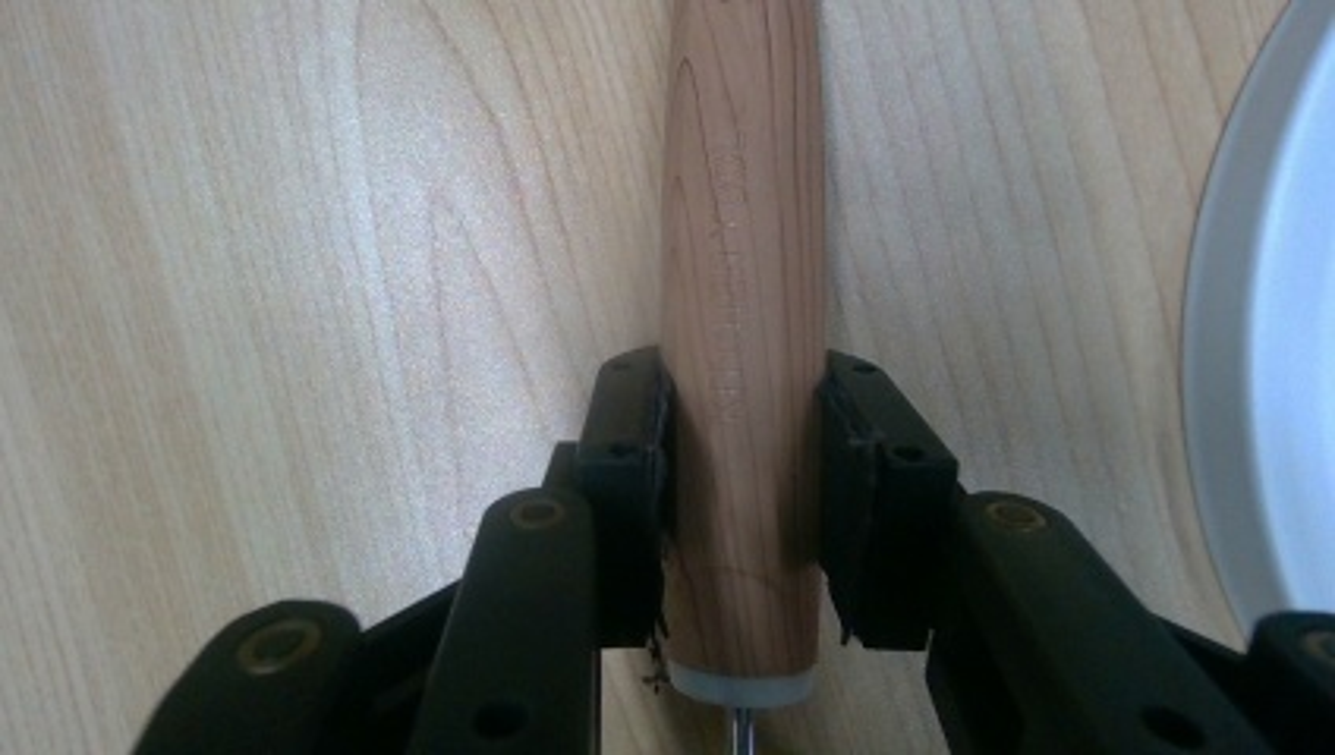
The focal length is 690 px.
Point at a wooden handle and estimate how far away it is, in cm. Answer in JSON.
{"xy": [744, 187], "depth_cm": 8.3}
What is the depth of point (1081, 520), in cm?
11.3
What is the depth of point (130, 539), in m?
0.111
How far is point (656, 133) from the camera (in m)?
0.110
